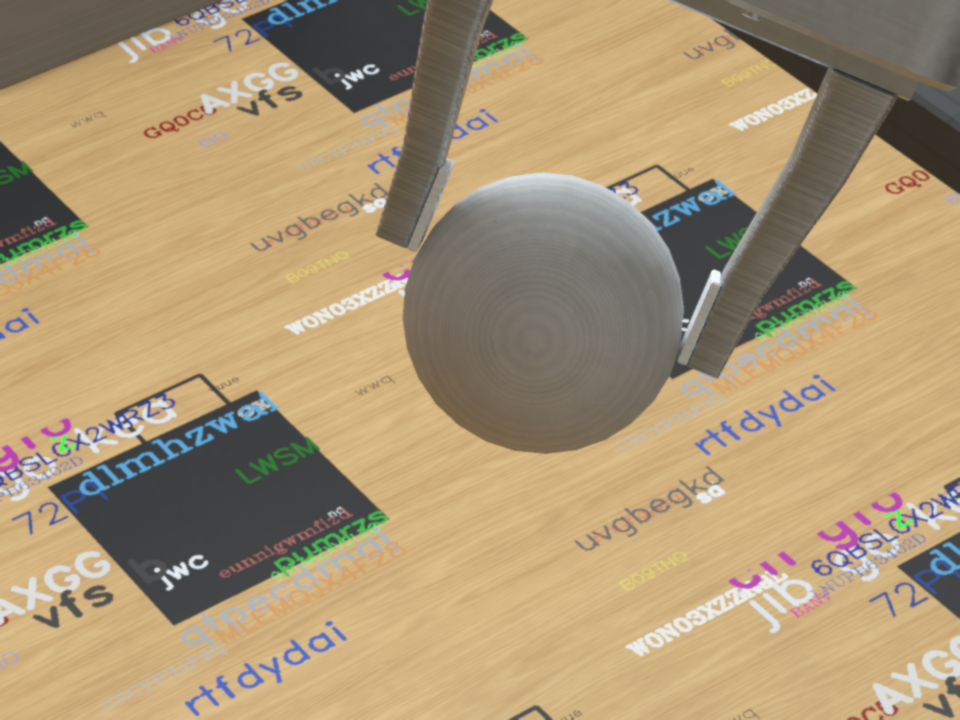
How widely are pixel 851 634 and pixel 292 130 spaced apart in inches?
26.16

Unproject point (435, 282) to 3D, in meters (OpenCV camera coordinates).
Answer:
(-0.010, -0.018, 0.740)

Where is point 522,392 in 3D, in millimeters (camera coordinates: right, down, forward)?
(10, 7, 733)

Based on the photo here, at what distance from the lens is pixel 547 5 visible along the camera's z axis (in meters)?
2.524

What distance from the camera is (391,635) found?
1.987 m

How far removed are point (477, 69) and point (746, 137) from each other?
224 mm

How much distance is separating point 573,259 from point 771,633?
1272mm

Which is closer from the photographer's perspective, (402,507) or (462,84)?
(462,84)

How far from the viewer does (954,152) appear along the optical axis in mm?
1128

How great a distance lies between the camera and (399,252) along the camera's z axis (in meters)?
2.286

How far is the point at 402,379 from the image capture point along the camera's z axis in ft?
7.143

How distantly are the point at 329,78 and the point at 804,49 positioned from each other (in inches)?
68.38

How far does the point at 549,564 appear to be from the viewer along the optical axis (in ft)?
6.665

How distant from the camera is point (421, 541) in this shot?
205.2 centimetres

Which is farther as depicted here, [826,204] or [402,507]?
[402,507]

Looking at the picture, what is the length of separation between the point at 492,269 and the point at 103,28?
1794 mm

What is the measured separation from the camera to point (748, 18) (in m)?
0.736

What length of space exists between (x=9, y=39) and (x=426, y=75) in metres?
1.738

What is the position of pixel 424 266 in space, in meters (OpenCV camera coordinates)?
(-0.013, -0.022, 0.746)

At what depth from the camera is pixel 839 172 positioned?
73.8 centimetres
